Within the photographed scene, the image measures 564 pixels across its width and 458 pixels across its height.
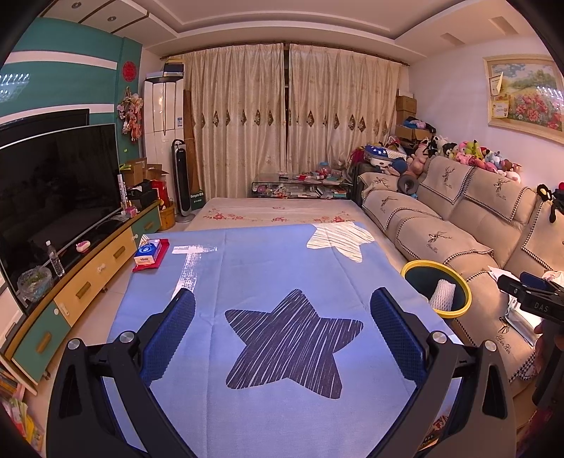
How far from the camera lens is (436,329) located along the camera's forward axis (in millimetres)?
284

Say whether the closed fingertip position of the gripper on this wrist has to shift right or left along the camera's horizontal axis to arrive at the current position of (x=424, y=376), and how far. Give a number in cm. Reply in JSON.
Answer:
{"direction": "right", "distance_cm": 4.8}

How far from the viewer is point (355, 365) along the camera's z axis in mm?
248

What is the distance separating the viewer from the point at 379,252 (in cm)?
51.7

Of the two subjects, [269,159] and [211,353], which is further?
[269,159]

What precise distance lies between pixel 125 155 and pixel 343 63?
292.8cm

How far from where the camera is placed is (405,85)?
2212 millimetres

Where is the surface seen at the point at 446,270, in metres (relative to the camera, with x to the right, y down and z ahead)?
(0.507, 0.115, 0.510)

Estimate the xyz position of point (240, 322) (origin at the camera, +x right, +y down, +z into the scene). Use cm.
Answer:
(-6.3, 14.4, 32.2)

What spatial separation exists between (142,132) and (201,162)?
943 mm

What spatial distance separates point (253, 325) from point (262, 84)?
289.6 cm

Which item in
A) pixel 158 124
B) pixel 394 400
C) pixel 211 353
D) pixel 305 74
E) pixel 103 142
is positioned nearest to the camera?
pixel 394 400

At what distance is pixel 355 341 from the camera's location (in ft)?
0.945

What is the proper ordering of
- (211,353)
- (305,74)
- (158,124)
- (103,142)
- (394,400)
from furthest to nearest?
1. (305,74)
2. (158,124)
3. (103,142)
4. (211,353)
5. (394,400)

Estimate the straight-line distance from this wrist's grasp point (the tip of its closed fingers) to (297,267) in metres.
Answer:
0.333

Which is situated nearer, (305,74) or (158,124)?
(158,124)

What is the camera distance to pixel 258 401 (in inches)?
8.02

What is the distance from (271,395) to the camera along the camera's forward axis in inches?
8.38

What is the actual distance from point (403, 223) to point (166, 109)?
8.841 ft

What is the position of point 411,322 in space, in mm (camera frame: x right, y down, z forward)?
(56, 38, 74)

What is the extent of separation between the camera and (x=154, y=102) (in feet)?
6.111

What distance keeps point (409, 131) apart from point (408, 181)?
0.696 meters

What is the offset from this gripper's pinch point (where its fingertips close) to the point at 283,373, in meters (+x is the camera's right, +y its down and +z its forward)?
(0.006, 0.151, 0.113)

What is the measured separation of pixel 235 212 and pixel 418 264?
189.7 cm

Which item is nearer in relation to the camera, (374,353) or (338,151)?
(374,353)

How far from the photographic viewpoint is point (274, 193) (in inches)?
104.55

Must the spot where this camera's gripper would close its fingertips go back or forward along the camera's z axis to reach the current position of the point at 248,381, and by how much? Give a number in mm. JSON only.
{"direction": "forward", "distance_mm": 99}
